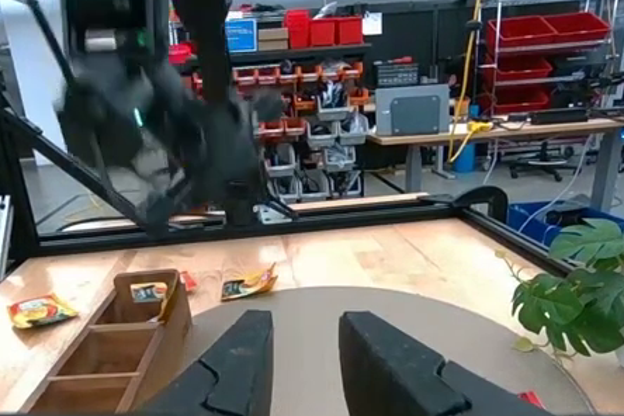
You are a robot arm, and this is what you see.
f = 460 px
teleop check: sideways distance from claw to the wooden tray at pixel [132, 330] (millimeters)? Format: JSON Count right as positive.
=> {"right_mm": -127}
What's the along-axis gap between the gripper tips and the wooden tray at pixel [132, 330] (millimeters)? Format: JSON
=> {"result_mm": 258}
